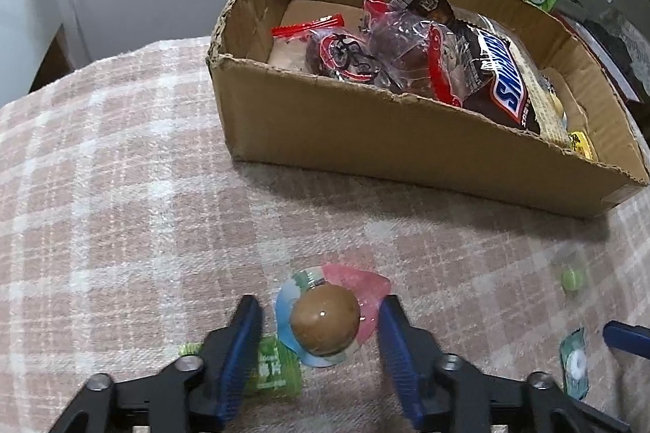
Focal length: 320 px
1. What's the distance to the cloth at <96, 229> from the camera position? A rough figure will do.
about 13 cm
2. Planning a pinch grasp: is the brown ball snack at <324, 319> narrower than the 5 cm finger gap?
yes
